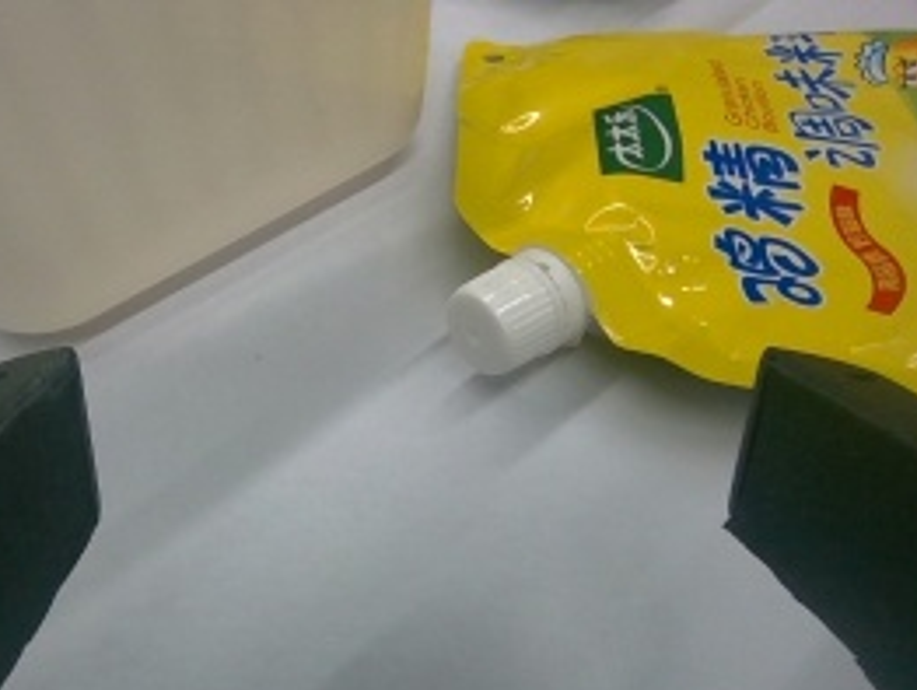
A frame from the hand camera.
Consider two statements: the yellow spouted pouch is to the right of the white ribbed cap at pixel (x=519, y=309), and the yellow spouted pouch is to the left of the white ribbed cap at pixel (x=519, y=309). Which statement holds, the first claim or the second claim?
the first claim

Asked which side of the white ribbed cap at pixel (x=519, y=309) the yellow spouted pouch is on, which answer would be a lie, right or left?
left

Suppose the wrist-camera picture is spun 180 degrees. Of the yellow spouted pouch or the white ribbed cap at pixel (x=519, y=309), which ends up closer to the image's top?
the white ribbed cap

